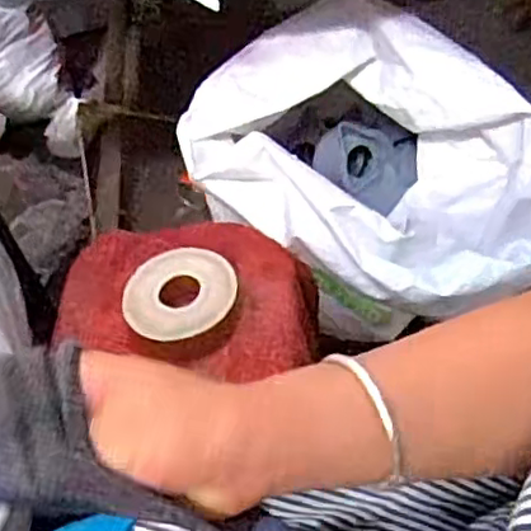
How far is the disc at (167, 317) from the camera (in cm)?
67.4
